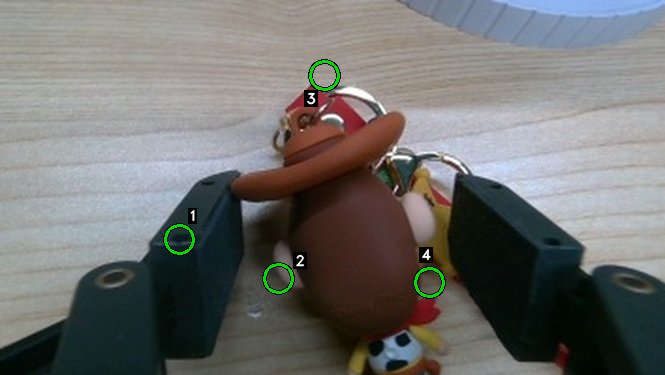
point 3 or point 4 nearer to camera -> Point 4
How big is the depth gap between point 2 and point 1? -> 1.5 in
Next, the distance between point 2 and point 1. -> 1.7 in
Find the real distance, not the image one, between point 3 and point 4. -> 2.8 in
